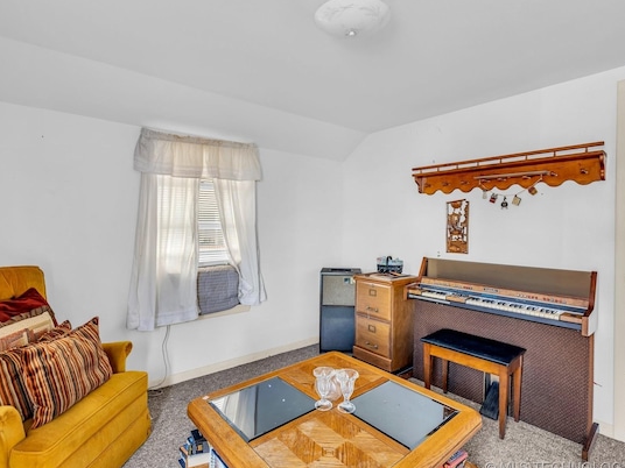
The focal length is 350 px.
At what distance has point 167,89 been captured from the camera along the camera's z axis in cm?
255

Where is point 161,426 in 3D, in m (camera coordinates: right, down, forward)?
(-1.02, 1.30, 2.38)

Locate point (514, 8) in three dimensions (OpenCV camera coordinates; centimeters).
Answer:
(94, -105, 157)

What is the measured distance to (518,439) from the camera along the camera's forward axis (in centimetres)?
218

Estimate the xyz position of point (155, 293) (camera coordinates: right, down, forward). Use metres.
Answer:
(-1.28, 0.49, 2.88)

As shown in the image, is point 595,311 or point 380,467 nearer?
point 380,467

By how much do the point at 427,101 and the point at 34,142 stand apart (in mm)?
2919

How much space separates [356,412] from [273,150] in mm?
2673

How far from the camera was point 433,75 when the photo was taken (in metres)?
2.31

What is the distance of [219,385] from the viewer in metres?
2.97

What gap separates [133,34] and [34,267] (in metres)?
1.57

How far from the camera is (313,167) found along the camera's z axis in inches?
154

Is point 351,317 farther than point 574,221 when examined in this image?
Yes

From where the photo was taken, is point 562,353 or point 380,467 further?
point 562,353

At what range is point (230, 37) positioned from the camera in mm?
1884

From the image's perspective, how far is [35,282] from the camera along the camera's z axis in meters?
2.22

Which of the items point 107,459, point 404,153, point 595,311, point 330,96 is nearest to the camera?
point 107,459

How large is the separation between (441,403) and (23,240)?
2.83m

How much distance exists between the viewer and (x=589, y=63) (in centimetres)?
209

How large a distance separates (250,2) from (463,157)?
2.15 m

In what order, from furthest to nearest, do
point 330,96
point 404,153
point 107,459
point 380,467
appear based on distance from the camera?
point 404,153 → point 330,96 → point 107,459 → point 380,467

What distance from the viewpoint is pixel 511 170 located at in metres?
2.55

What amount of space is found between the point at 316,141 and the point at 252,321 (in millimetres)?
1987
